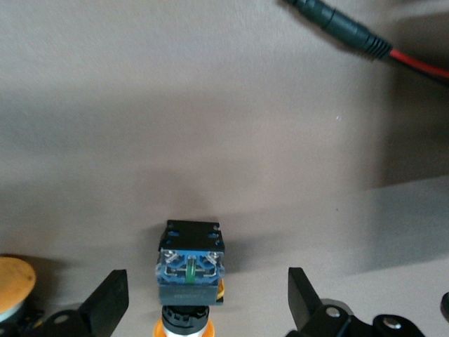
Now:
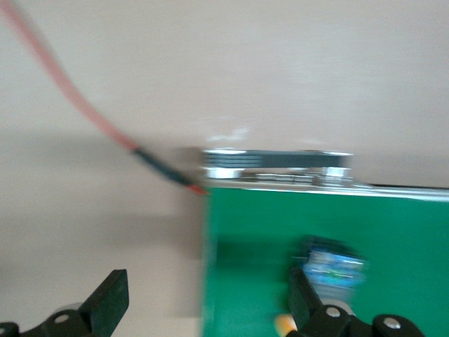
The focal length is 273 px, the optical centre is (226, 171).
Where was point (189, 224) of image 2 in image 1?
[373, 132]
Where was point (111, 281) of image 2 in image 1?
on the gripper
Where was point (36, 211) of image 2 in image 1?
[115, 162]
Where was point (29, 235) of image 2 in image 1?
[113, 205]
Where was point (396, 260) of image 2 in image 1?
out of view
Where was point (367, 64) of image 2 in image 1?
out of view
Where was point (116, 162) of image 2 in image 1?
[243, 35]
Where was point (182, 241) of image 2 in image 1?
[361, 163]
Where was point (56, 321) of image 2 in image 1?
on the gripper
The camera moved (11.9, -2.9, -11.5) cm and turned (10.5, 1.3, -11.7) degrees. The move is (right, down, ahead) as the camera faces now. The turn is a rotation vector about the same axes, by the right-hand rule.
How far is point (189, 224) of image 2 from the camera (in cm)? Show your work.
Same point in image 1: (373, 132)
Lens distortion: small
Without the rotation = (373, 132) rotated by (-10.5, -1.3, 11.7) degrees = (365, 212)
Parallax in x = 365 - 189 = 176 px
Pixels from centre = 365 - 226 = 139 px
Depth = (focal length × move right - pixels from centre × move ahead) / parallax = (273 × 11.9 - 139 × (-11.5)) / 176 = (3248.7 - (-1598.5)) / 176 = 4847.2 / 176 = 27.5 cm
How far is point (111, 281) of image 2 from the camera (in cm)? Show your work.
Same point in image 1: it moves with the camera, so can't triangulate
Estimated depth ≈ 13.3 cm
